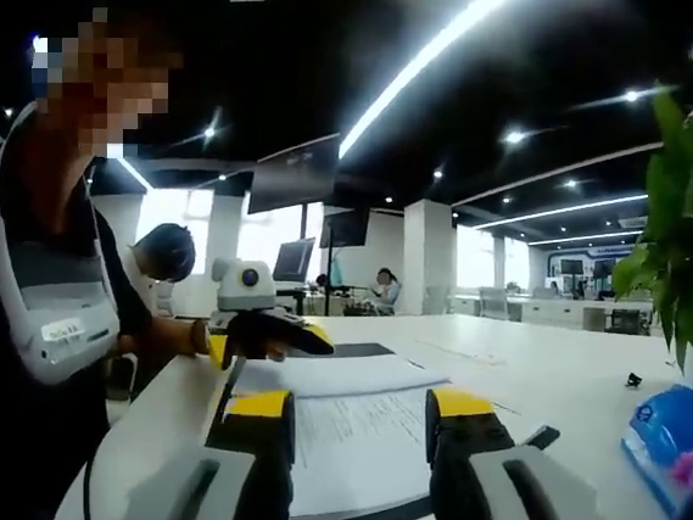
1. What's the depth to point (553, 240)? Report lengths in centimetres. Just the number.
502
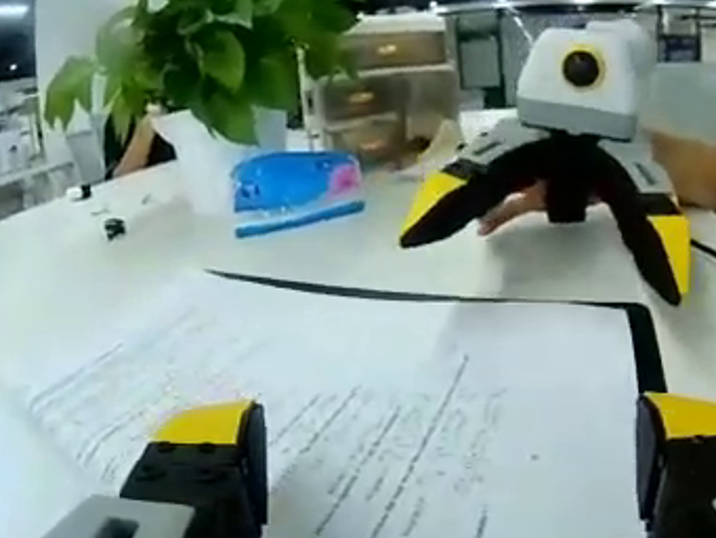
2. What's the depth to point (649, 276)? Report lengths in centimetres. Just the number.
17
